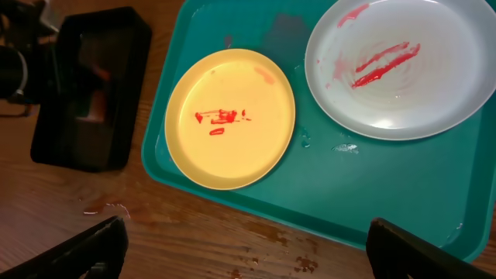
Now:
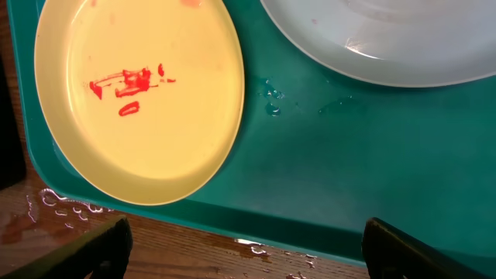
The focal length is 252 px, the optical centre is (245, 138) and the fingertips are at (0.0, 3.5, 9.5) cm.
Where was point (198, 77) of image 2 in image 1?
[265, 120]
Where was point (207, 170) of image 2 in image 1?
[258, 173]
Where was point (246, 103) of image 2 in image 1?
[291, 138]
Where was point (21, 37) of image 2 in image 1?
[164, 83]
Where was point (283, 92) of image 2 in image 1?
[313, 135]
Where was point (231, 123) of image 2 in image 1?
[279, 148]
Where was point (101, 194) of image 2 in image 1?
[184, 178]
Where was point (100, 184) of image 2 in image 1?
[186, 173]
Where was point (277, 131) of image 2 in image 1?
[306, 157]
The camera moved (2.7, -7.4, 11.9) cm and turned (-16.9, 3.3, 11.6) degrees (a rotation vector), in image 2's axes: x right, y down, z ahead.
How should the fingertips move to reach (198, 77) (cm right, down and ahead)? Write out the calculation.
Match in image 1: (265, 120)
Lens distortion: small
Corrected for the turn = (265, 120) rotated by (16.9, -3.3, -11.6) degrees = (239, 39)
Shift in x = 239 - 198 = 41 px
Pixels from centre = 239 - 245 = -6 px
Depth = (focal length * move right - pixels from centre * move ahead) / shift = (252 * 2.7 - (-6) * 11.9) / 41 = (680.4 - (-71.4)) / 41 = 751.8 / 41 = 18.3 cm
Right of the camera = (x - centre x) * depth / focal length = (198 - 245) * 18.3 / 252 = -3.4 cm
Down from the camera = (y - centre y) * depth / focal length = (77 - 138) * 18.3 / 252 = -4.4 cm
From the fingertips = (right, down, depth) - fingertips = (-3.4, -4.4, 18.3) - (0.0, 3.5, 9.5) = (-3.4, -7.9, 8.8) cm
If I closed now, would that point be between the fingertips? no
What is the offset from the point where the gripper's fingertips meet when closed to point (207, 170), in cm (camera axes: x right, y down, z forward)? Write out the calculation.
Match in image 1: (258, 173)
Lens distortion: small
Corrected for the turn = (258, 173) rotated by (16.9, -3.3, -11.6) degrees = (243, 97)
Shift in y = 97 - 170 = -73 px
Pixels from centre = 97 - 138 = -41 px
Depth = (focal length * move down - pixels from centre * move ahead) / shift = (252 * (-7.4) - (-41) * 11.9) / (-73) = (-1864.8 - (-487.9)) / (-73) = -1376.9 / (-73) = 18.9 cm
Right of the camera = (x - centre x) * depth / focal length = (207 - 245) * 18.9 / 252 = -2.8 cm
Down from the camera = (y - centre y) * depth / focal length = (170 - 138) * 18.9 / 252 = 2.4 cm
From the fingertips = (right, down, depth) - fingertips = (-2.8, 2.4, 18.9) - (0.0, 3.5, 9.5) = (-2.8, -1.1, 9.4) cm
If I closed now, would that point be between the fingertips? no
